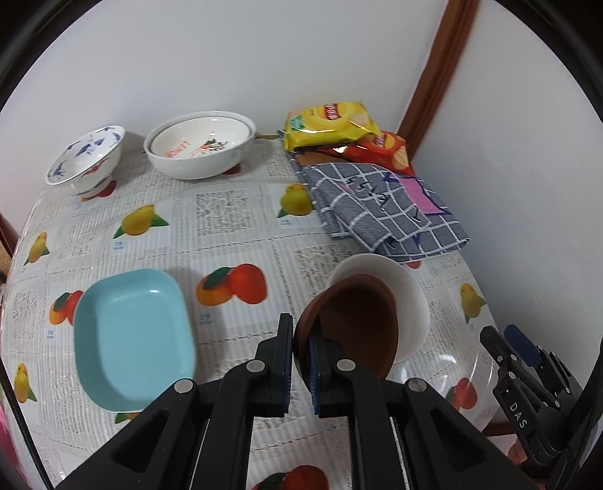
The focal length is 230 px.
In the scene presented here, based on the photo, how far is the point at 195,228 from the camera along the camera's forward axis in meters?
0.294

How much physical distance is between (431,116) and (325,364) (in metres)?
0.671

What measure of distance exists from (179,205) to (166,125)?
0.196 meters

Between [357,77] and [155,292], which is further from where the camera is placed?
[357,77]

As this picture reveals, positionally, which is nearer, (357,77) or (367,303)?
(367,303)

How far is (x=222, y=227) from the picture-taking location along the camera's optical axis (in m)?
0.304

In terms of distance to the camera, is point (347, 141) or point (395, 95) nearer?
point (347, 141)

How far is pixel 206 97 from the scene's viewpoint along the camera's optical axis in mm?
354

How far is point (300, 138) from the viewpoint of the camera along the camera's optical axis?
388 millimetres

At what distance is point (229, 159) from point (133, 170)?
0.220m

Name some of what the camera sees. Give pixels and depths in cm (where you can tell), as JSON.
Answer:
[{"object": "white bowl", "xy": [411, 302], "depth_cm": 24.0}, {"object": "brown bowl", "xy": [351, 324], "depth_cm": 13.0}, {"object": "blue-patterned bowl", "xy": [87, 158]}, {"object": "light blue rectangular dish", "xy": [132, 339], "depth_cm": 19.1}, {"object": "folded grey checked cloth", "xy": [381, 211], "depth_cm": 34.0}]

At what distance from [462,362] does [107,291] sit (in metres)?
0.474

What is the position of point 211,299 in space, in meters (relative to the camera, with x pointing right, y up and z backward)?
(-0.097, -0.042, -0.247)

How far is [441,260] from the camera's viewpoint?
35.2 centimetres

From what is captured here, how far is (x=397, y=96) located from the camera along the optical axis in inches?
17.82

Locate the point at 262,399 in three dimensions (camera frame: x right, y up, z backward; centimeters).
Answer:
(-1.2, -4.4, -6.5)

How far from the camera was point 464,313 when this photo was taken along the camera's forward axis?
302 mm

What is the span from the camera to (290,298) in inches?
10.49
